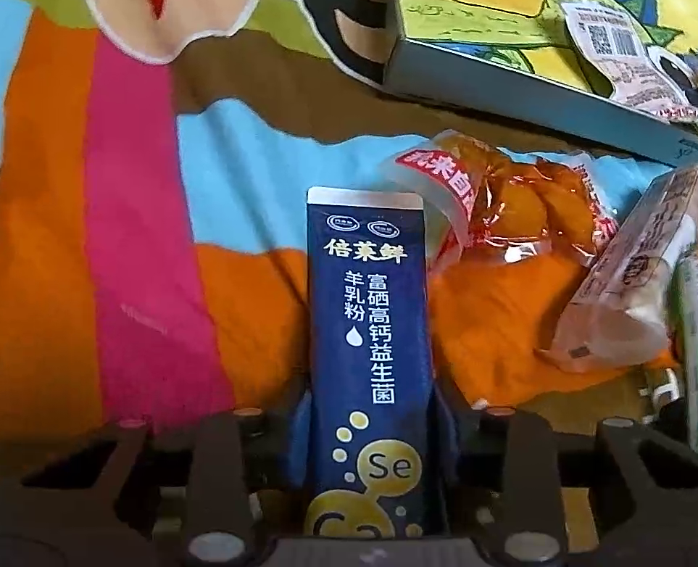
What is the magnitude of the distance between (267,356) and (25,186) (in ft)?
0.338

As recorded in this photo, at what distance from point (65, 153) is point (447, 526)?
18.2 centimetres

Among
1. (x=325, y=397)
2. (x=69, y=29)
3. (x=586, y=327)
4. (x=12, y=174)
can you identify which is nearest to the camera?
(x=325, y=397)

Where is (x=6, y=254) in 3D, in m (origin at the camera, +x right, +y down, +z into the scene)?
(-0.106, -0.008, 0.141)

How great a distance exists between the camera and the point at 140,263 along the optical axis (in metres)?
0.167

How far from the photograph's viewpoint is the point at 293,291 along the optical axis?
0.179 meters

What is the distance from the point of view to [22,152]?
6.55 inches

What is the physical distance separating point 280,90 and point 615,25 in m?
0.249

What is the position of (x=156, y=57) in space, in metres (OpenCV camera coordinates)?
(-0.088, -0.101, 0.217)

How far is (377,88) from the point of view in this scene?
0.260m

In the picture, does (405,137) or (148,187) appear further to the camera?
(405,137)

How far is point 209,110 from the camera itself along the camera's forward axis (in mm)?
203

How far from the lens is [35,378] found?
5.00 inches

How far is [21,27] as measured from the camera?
191mm

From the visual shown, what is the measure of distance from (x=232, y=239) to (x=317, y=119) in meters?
0.076

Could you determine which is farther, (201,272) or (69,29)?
(69,29)

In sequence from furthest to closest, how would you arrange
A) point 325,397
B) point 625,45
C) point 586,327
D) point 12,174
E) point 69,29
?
point 625,45
point 69,29
point 586,327
point 12,174
point 325,397

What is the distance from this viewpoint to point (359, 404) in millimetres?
134

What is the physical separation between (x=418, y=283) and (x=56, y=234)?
0.120 metres

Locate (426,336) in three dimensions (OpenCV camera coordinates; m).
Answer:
(0.022, 0.015, 0.152)

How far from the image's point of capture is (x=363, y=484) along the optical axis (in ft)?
0.405

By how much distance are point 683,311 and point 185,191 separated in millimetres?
193

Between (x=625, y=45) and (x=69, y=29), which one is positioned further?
(x=625, y=45)
